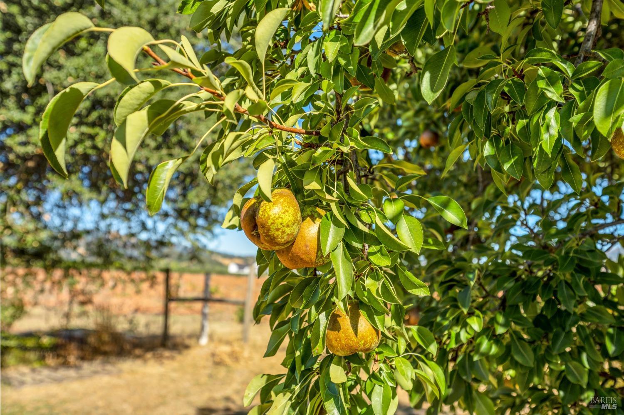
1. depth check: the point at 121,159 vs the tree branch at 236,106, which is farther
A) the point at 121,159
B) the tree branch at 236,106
B)
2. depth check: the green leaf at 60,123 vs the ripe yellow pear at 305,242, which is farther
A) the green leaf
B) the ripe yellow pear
B)
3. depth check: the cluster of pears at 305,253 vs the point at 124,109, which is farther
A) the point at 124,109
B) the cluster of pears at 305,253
B)
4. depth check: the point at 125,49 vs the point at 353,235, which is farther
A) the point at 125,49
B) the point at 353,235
B)
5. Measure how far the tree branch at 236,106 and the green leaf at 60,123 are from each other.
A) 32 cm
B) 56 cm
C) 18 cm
C)
